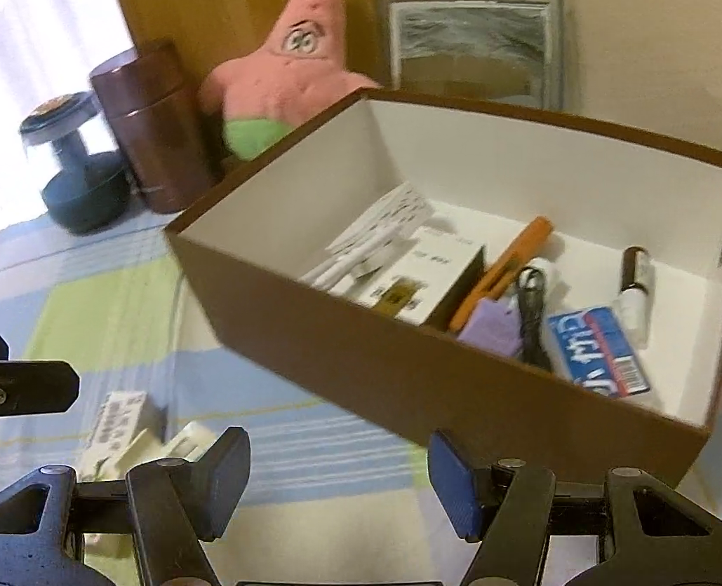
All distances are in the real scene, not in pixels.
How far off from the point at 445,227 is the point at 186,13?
40.1 centimetres

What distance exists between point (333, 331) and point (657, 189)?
0.888 ft

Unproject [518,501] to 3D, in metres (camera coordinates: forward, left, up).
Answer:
(0.080, -0.027, -0.034)

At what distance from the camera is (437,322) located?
356 millimetres

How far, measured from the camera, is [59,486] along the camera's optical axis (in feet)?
0.24

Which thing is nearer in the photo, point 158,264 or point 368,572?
point 368,572

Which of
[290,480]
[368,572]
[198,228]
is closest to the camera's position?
[368,572]

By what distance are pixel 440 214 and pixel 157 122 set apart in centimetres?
32.0

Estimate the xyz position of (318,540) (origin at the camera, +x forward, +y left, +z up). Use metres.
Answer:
(0.282, 0.024, -0.143)

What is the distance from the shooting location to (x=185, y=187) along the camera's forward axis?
58.1 cm

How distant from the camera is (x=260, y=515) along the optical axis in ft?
0.98

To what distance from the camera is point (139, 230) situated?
1.897 ft

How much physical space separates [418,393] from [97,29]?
4.822 ft

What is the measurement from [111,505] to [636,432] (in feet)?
0.62

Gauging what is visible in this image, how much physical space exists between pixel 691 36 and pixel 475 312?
0.956 feet

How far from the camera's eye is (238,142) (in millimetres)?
563

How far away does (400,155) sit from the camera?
49.3 centimetres

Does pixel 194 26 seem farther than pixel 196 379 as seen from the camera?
Yes

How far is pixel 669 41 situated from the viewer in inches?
13.98

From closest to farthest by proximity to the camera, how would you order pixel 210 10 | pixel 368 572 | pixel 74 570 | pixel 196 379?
pixel 74 570 < pixel 368 572 < pixel 196 379 < pixel 210 10

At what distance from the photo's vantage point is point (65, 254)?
22.49 inches

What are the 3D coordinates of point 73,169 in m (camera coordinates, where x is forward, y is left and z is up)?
(0.569, 0.353, 0.157)

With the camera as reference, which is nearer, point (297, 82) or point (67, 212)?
point (297, 82)
